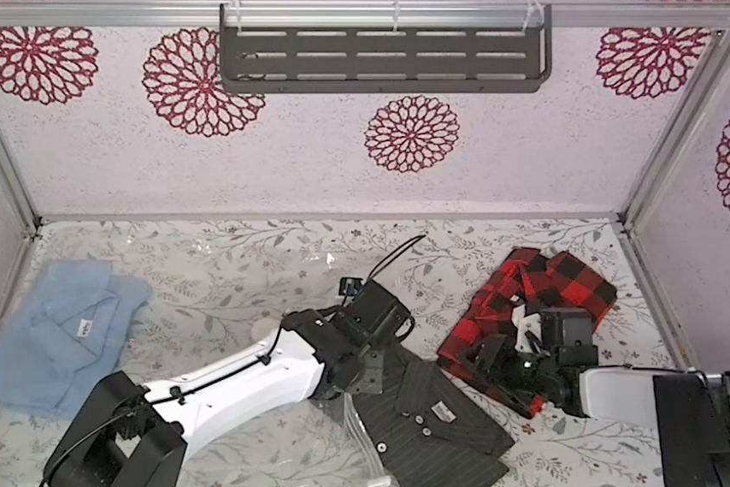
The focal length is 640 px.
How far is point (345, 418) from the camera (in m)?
0.866
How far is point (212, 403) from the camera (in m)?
0.528
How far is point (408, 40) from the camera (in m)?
0.958
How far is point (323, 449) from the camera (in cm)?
94.0
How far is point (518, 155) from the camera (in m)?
1.176
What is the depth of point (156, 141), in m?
1.149
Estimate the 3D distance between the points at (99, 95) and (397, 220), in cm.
58.5
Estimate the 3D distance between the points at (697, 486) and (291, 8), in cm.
77.5
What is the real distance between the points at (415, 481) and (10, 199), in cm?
88.9
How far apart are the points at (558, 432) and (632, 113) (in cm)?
57.4
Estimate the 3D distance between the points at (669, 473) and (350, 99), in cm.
75.8
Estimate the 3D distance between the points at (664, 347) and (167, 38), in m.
0.956
